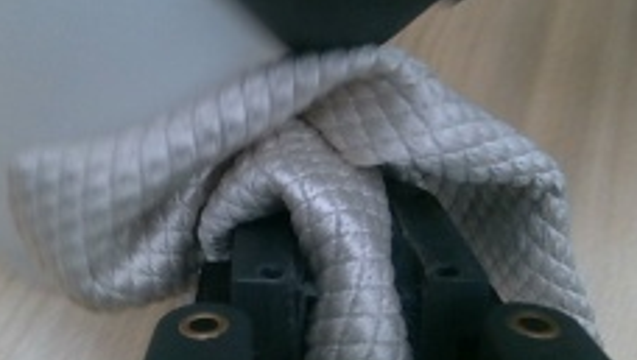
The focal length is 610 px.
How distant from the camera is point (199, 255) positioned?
0.10 meters

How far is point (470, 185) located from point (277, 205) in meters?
0.03

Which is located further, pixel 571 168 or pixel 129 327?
pixel 571 168

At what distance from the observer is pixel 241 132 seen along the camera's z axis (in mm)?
86

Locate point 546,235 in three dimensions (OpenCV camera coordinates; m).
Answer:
(0.036, 0.009, 0.099)

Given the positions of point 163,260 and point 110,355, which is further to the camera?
point 110,355

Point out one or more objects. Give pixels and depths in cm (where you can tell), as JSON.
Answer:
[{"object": "cylinder", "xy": [1, 29]}, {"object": "bunched grey quilted cloth", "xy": [336, 140], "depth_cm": 9.4}]

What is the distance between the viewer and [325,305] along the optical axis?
0.265 feet

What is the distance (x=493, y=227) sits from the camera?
0.10m

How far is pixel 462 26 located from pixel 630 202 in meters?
0.08

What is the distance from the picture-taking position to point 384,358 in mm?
77

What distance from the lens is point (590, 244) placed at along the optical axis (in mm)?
182

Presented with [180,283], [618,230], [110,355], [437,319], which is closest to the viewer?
[437,319]

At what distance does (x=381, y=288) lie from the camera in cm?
8.1

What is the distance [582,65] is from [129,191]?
176mm

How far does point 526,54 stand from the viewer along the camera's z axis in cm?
20.8

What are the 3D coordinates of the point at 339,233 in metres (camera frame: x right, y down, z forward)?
(0.003, 0.007, 0.083)

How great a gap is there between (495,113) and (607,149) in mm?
38
